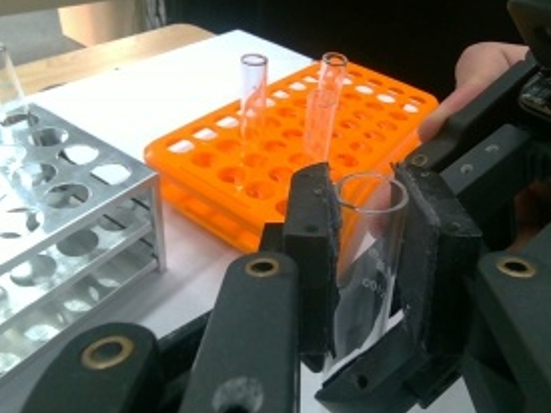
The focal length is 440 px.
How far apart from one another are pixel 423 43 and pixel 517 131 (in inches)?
41.13

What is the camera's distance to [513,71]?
0.140 metres

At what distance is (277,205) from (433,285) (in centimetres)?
18.5

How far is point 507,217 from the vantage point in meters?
0.142

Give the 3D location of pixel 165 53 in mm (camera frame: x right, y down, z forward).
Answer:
(-138, -195, 562)

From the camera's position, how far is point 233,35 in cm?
57.5

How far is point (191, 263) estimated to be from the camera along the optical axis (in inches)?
11.11

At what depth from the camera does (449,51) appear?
3.327 feet

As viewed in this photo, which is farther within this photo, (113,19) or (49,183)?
(113,19)

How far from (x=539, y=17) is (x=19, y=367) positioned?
253 mm

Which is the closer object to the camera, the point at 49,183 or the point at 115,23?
the point at 49,183

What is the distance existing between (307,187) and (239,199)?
0.532ft

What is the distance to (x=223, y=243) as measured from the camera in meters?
0.298

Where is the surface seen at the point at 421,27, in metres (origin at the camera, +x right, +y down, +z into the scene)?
(0.363, -0.446, 1.036)

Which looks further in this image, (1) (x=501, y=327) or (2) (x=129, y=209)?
(2) (x=129, y=209)

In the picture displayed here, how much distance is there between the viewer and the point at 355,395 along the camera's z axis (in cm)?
9.8

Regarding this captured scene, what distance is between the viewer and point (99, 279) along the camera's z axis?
24.1 centimetres

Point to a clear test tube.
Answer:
(367,255)
